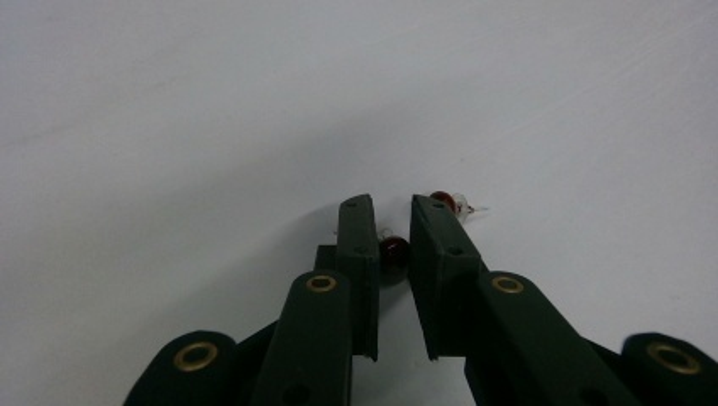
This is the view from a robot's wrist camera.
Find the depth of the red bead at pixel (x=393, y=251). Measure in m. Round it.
0.10 metres
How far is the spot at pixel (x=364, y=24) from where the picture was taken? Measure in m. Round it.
0.16 metres
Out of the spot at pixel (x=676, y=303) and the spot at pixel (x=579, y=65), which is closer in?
the spot at pixel (x=676, y=303)
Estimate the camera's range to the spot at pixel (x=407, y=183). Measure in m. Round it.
0.13 metres
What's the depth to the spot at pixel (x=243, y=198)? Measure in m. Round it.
0.12 metres
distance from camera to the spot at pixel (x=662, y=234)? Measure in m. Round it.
0.13 metres
